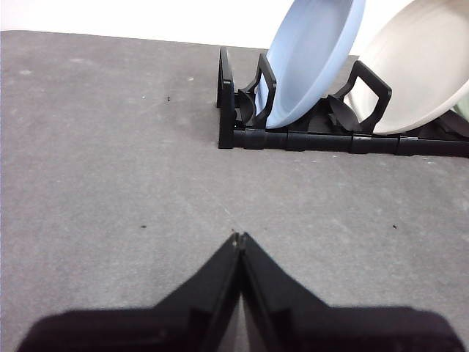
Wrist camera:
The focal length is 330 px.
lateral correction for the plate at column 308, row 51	Right.
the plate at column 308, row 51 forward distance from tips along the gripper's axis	32.3 centimetres.
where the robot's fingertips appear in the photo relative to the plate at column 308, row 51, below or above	Below.
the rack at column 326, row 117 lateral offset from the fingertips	11.8 centimetres right.
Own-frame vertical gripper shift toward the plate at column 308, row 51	Up.
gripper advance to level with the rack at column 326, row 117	35.4 centimetres.
